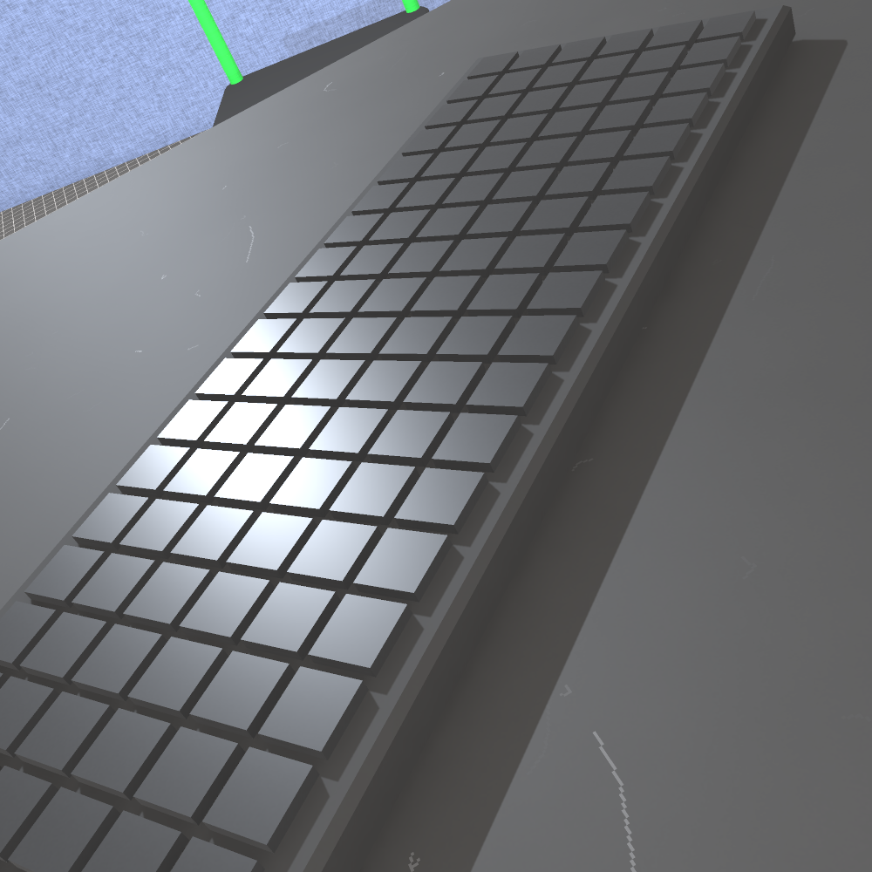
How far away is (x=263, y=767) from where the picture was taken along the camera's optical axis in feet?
0.654

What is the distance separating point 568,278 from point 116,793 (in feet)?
0.552

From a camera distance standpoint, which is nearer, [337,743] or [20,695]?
[337,743]

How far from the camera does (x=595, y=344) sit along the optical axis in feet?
0.871

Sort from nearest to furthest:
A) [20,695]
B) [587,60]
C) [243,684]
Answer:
[243,684] < [20,695] < [587,60]

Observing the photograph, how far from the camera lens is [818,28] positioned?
0.382m

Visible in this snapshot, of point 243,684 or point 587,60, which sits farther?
point 587,60

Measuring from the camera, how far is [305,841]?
0.188 metres

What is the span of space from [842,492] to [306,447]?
0.426 ft

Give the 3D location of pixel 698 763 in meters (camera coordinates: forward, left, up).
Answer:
(0.187, -0.046, -0.057)

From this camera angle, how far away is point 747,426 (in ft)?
0.803

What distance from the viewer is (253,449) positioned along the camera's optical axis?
0.287 meters

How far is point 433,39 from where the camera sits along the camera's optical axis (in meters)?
0.527

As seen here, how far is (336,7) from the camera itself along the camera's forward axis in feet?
10.717

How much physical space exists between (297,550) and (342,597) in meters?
0.021

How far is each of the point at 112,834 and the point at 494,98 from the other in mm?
293

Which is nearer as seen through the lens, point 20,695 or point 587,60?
point 20,695

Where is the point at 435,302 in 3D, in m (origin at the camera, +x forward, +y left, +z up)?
(0.303, 0.000, 0.038)

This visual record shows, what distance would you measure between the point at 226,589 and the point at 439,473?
0.181 ft

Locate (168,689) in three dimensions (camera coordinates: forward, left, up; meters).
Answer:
(0.225, 0.056, -0.053)

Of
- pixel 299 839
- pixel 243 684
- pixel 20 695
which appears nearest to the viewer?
pixel 299 839

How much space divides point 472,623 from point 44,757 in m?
0.094

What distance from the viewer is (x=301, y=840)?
18.8 cm
